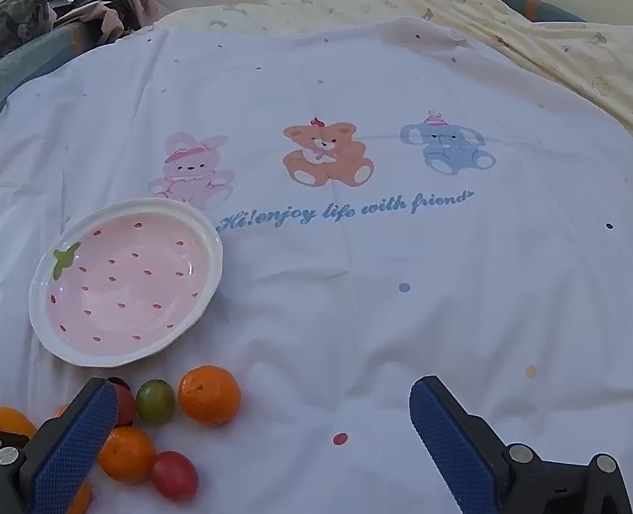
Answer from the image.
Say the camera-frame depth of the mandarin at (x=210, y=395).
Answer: 21.2 cm
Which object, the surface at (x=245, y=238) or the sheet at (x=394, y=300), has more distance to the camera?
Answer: The surface at (x=245, y=238)
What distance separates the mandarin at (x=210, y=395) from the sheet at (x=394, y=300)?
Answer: 16.2 cm
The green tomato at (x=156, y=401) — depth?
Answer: 21.8 cm
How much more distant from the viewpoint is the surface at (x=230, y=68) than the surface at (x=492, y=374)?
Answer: 35.1 cm
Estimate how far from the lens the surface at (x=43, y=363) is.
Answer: 23.6 cm
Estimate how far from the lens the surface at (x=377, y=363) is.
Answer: 25.4 cm
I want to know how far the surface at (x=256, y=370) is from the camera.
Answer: 25.2 cm
